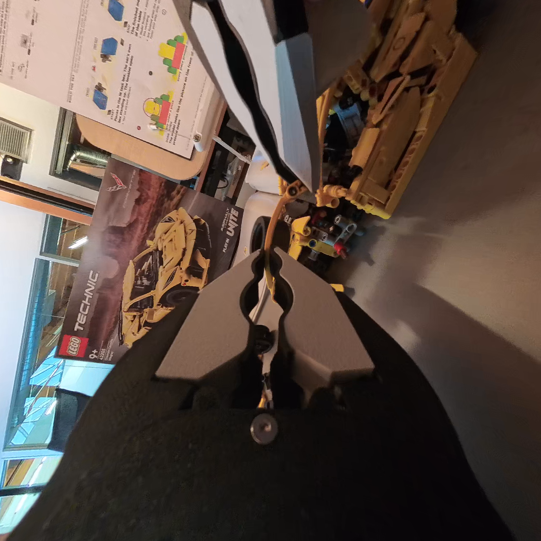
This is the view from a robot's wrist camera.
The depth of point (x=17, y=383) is 3.698 meters.
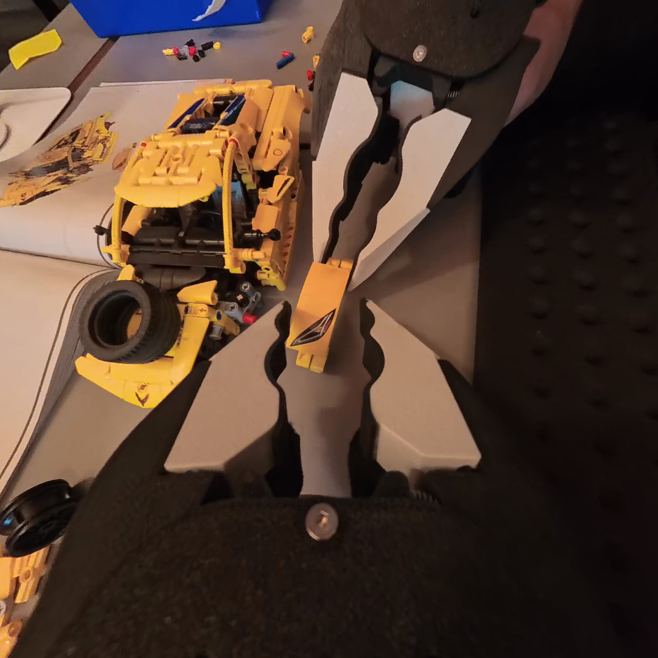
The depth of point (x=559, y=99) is 0.207 meters.
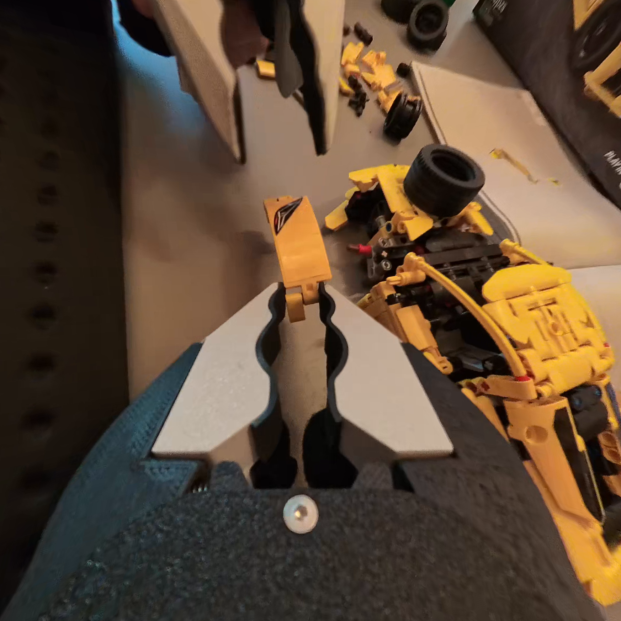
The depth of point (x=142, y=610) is 0.038 meters.
